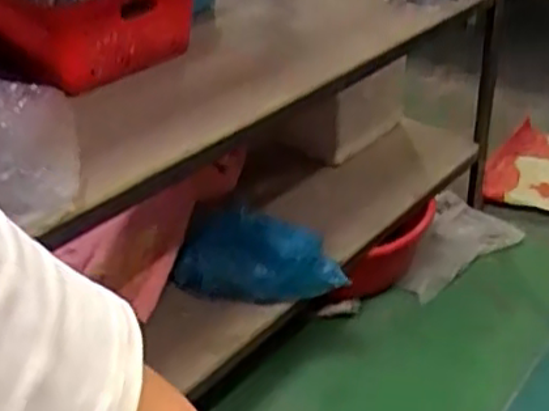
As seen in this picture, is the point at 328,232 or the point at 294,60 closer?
the point at 294,60

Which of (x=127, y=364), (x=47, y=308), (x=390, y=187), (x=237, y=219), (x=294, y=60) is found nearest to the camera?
(x=47, y=308)

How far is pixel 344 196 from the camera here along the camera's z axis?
1.534m

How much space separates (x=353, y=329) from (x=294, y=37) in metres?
0.624

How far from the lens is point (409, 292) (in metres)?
1.557

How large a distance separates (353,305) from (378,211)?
19.3 cm

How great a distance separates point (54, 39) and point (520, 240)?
3.385ft

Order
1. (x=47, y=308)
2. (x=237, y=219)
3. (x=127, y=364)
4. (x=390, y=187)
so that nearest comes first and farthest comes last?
1. (x=47, y=308)
2. (x=127, y=364)
3. (x=237, y=219)
4. (x=390, y=187)

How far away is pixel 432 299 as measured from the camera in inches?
60.69

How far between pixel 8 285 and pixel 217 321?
1060 mm

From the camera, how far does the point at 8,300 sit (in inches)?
10.43

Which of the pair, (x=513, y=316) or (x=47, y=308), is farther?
(x=513, y=316)

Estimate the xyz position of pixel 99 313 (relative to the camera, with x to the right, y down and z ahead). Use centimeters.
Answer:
(-6.9, 4.3, 30.9)

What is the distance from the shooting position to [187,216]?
1561 millimetres

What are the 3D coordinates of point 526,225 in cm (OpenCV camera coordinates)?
(56.2, 4.5, 167.4)

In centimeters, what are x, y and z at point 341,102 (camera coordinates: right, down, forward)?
(12.3, -18.7, 138.0)

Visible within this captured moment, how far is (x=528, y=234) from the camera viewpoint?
64.74 inches

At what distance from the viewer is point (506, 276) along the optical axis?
1578 mm

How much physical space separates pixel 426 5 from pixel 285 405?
2.555 feet

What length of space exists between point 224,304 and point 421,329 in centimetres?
42.4

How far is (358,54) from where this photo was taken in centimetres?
104.7

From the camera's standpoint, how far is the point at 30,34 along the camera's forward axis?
1168mm

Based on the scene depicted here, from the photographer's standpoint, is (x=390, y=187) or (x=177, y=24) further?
(x=390, y=187)
